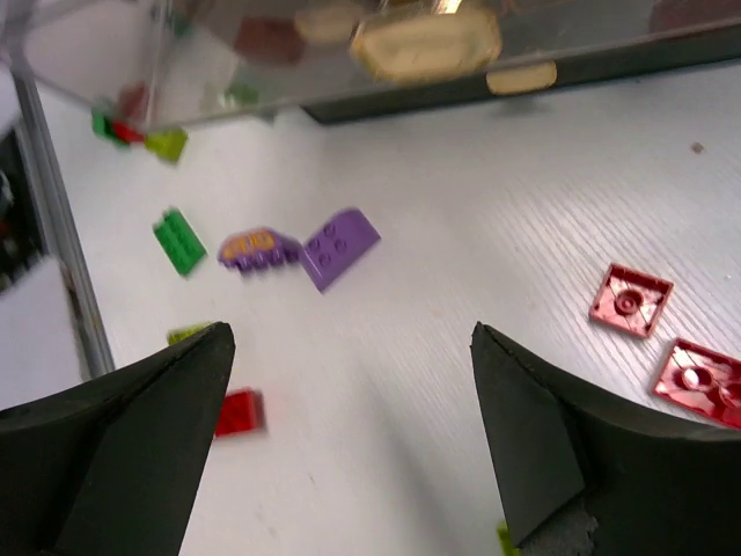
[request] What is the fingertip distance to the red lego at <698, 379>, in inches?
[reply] 7.6
